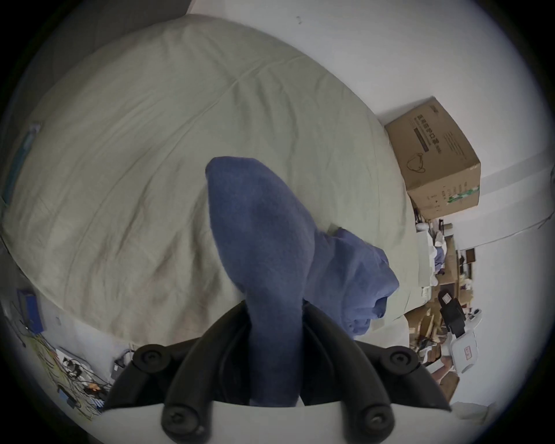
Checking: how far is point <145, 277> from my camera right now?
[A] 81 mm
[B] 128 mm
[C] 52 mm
B
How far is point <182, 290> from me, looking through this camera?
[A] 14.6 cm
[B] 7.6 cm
A
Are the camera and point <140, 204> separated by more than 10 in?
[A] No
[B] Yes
A
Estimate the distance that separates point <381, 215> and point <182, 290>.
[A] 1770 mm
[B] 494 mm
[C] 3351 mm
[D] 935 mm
B
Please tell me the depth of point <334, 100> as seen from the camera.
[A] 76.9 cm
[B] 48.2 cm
B
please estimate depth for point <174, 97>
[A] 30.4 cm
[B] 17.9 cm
B
